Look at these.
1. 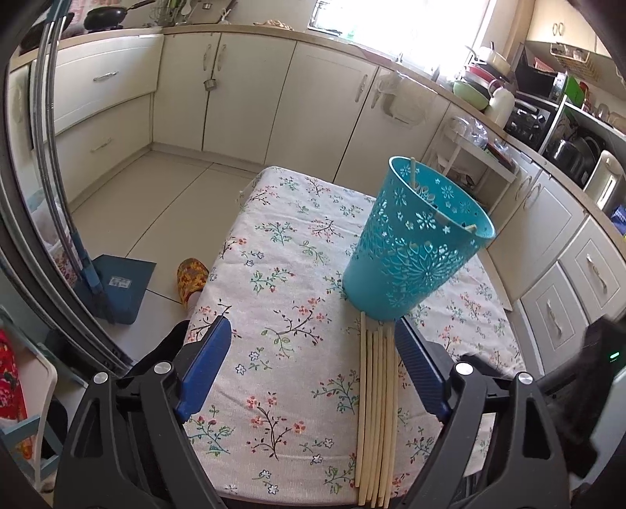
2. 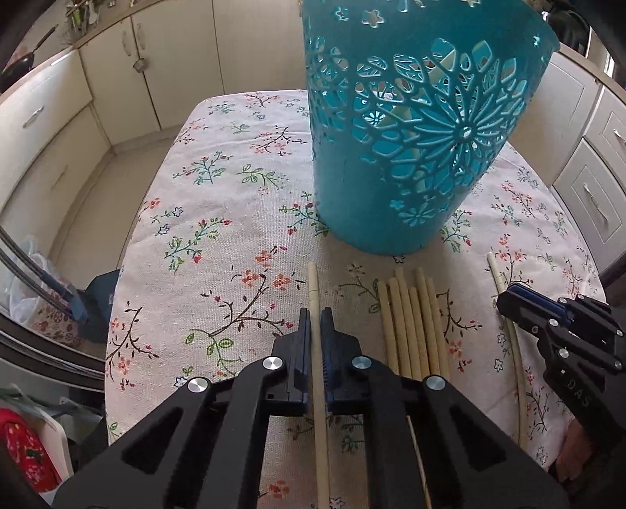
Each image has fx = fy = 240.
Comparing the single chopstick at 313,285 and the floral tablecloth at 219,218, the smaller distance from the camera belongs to the single chopstick.
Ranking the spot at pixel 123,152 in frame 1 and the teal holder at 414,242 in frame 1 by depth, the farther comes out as the spot at pixel 123,152 in frame 1.
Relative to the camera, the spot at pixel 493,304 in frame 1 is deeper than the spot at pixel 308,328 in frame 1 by 0.12 m.
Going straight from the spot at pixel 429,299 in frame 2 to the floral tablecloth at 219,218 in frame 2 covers 0.15 m.
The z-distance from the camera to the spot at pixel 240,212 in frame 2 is 0.17 m.
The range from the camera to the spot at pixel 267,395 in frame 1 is 0.18 m.
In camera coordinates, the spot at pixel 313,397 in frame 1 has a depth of 0.19 m.
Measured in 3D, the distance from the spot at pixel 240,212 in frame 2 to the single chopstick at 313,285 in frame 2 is 0.08 m.
